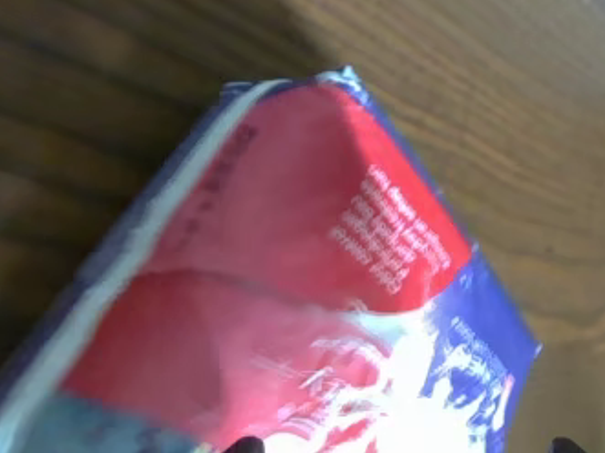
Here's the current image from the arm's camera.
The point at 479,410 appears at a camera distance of 158 mm.
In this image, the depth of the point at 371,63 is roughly 200 mm.
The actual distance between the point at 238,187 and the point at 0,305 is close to 56 mm.
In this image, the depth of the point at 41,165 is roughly 140 mm.
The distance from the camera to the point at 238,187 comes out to 132 mm.
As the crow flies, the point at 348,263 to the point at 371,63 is 94 mm.
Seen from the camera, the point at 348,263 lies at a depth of 131 mm.
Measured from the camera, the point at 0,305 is 137 mm away.
